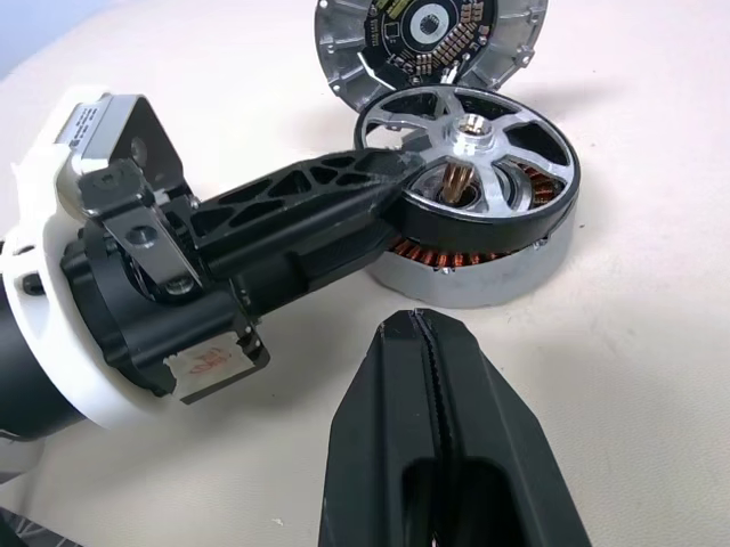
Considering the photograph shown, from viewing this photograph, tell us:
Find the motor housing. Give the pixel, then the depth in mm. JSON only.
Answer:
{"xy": [479, 263], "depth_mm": 162}

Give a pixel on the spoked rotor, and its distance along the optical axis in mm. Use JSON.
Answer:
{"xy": [475, 147], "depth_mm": 170}

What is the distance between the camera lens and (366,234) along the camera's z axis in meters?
0.14

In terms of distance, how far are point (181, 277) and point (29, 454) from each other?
0.237ft

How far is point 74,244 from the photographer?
0.362 ft

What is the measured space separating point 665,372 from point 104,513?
20.3cm

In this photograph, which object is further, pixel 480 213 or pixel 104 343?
pixel 480 213

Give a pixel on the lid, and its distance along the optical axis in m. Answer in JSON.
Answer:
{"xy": [429, 40], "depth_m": 0.186}

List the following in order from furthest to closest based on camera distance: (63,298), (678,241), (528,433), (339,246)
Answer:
(678,241) → (339,246) → (63,298) → (528,433)

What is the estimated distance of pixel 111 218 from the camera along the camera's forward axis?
0.09 meters

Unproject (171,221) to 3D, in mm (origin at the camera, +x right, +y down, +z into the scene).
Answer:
(-49, -14, 117)

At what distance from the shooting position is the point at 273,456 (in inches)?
6.45

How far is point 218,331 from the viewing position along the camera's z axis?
11.0 cm

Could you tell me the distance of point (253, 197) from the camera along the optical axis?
12.3 centimetres

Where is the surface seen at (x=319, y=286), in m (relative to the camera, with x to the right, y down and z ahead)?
(-0.013, 0.004, 0.140)

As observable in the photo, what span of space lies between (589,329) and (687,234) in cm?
6.1

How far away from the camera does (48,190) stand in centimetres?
11.2

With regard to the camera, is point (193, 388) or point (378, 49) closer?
point (193, 388)

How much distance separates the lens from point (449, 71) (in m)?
0.20
